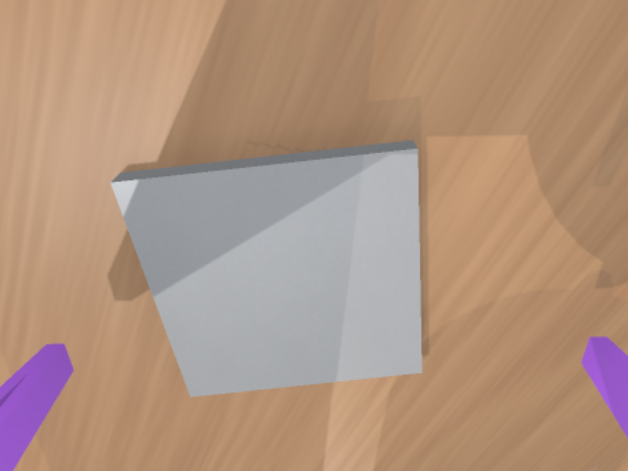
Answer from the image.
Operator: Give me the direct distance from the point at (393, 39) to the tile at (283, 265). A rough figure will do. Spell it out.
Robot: five centimetres
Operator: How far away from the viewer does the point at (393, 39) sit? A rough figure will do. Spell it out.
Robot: eight centimetres
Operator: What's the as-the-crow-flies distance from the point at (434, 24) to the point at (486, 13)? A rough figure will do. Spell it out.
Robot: one centimetre
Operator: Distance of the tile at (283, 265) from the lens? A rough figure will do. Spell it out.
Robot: ten centimetres
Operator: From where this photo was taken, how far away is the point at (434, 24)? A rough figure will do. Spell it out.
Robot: eight centimetres
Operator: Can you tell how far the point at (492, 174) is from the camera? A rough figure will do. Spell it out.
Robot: ten centimetres
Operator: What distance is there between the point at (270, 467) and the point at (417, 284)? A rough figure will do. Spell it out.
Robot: eight centimetres
